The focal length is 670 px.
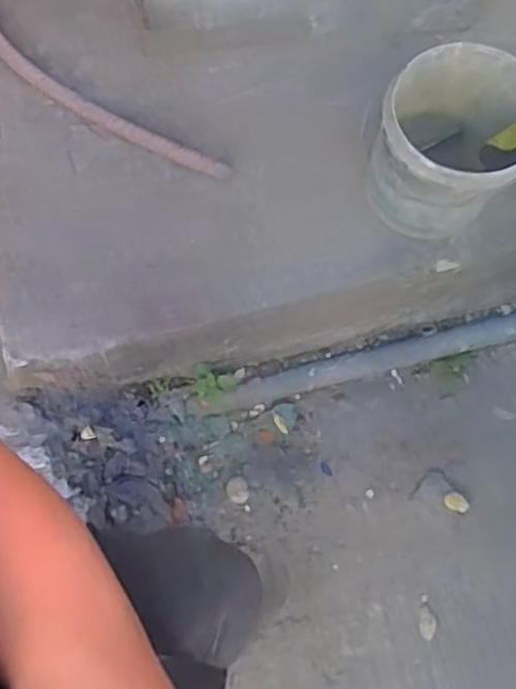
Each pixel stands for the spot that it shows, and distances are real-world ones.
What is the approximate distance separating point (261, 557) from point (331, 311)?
0.510 meters

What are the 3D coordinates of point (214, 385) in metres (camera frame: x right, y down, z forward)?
(-0.088, 0.074, 1.367)

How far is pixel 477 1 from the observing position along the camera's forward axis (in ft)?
4.350

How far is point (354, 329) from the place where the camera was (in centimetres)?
144.0

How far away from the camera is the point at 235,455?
1.462 meters

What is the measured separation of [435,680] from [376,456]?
406mm

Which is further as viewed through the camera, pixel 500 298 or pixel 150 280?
pixel 500 298

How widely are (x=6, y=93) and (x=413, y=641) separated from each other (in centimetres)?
132.9

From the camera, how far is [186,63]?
1.319 m

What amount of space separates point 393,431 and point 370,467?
0.307ft

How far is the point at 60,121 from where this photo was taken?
1.250 m

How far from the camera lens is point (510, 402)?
1535 millimetres

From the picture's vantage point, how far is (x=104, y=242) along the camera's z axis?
123.0cm

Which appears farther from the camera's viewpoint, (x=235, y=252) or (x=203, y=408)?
(x=203, y=408)

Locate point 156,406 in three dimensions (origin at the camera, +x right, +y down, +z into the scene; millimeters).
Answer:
(-210, 118, 1409)

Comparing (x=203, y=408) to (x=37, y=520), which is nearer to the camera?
(x=37, y=520)

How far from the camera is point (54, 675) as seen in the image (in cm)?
36.1

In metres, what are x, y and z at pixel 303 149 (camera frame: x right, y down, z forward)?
(0.090, -0.392, 1.309)

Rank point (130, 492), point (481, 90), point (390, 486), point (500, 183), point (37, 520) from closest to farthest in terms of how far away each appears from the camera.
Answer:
point (37, 520), point (500, 183), point (481, 90), point (130, 492), point (390, 486)

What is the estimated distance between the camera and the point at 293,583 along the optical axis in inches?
55.23

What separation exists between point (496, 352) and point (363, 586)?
577mm

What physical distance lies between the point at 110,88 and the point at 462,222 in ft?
2.471

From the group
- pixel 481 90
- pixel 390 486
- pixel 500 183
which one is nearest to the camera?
pixel 500 183
